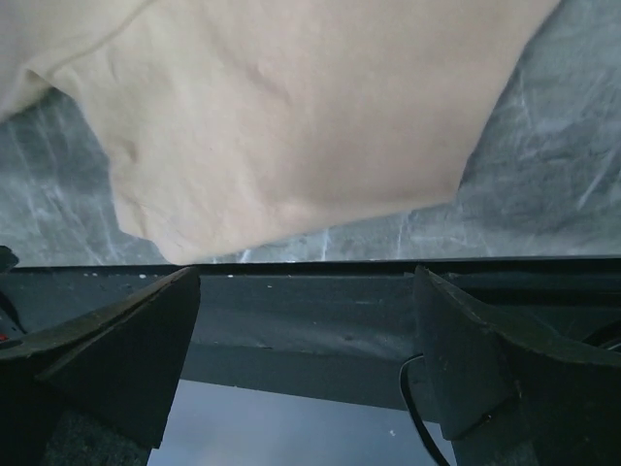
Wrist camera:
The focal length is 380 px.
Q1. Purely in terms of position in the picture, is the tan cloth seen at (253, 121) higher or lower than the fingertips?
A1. The tan cloth seen at (253, 121) is higher in the picture.

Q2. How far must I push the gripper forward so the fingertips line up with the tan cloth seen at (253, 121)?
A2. I'd say 68 mm.

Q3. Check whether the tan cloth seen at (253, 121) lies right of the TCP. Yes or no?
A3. No.

